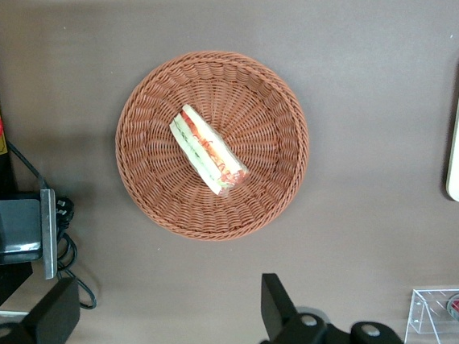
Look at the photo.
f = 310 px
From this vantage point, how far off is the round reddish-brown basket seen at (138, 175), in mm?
504 mm.
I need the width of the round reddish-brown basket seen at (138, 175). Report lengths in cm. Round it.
29 cm.
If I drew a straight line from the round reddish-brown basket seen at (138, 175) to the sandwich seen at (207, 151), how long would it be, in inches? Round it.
6 in.
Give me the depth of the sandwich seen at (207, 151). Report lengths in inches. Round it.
17 in.
